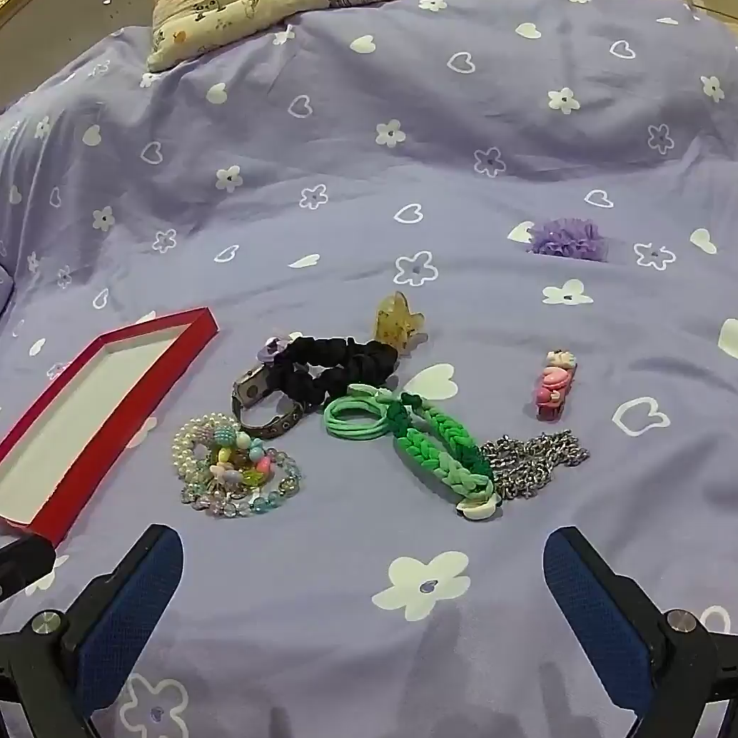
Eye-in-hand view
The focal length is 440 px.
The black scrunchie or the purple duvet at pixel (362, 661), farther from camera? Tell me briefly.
Looks like the black scrunchie.
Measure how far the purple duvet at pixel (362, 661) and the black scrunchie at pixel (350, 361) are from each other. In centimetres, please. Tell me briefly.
Just about 19.8cm.
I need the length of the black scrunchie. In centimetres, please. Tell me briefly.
Maybe 8.3cm.
